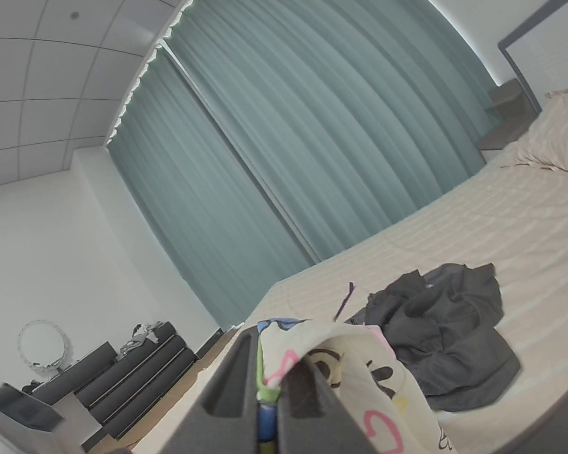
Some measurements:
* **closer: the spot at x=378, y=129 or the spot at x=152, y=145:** the spot at x=378, y=129
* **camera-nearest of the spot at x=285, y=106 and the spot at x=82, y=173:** the spot at x=285, y=106
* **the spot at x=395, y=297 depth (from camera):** 49cm
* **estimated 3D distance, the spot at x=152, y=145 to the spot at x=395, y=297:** 244cm
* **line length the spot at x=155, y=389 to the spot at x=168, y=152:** 228cm
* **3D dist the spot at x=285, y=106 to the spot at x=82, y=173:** 245cm
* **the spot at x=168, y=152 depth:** 196cm
